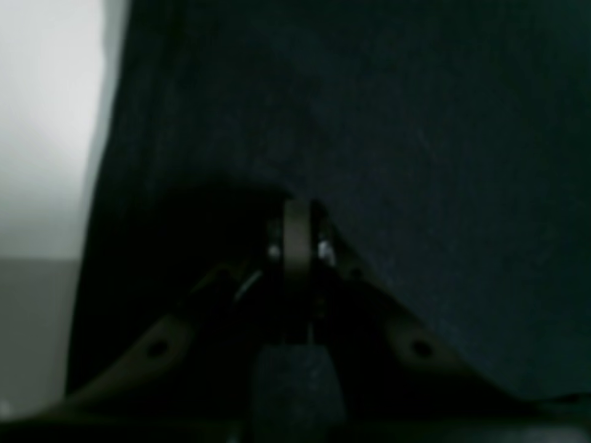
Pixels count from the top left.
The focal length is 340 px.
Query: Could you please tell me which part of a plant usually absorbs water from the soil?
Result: The roots
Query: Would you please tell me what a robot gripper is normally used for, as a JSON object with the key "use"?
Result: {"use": "grasping and holding objects"}
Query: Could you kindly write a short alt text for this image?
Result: Dim close-up view of a gripper against dark material.
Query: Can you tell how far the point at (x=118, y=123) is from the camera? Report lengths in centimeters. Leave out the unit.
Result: 11.1
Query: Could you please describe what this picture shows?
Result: A dark, blurry close-up shows a gripper in front of a large dark surface that looks like fabric, with a pale area along the left side.
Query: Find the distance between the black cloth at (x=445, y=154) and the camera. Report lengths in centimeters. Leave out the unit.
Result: 15.4
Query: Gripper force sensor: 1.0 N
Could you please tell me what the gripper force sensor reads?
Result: The gripper force sensor reads 1.0 N.
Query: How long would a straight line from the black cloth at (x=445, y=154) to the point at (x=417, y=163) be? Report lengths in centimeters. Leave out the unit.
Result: 1.6
